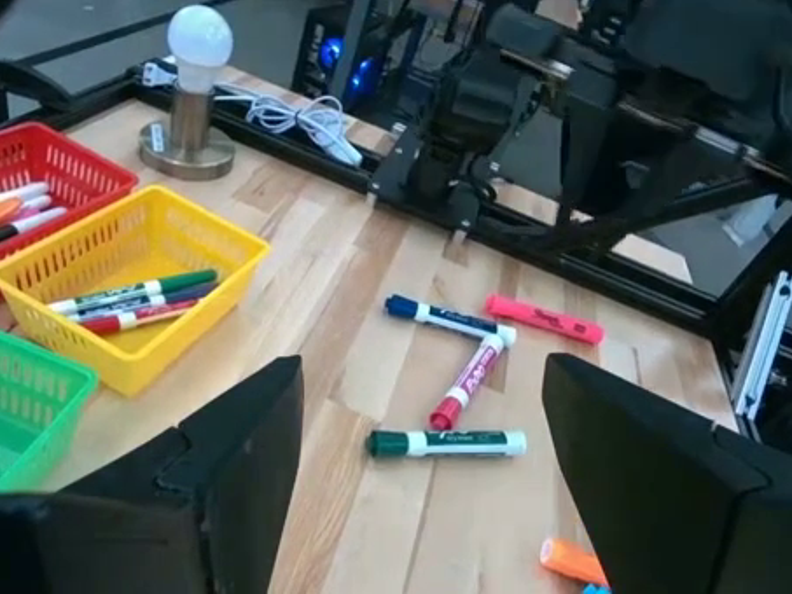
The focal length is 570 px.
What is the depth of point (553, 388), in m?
0.103
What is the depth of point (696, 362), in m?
0.589
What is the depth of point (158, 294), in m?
0.417
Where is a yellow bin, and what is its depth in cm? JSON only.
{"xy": [151, 238], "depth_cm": 46.1}
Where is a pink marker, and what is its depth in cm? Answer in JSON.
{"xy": [507, 308], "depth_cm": 54.3}
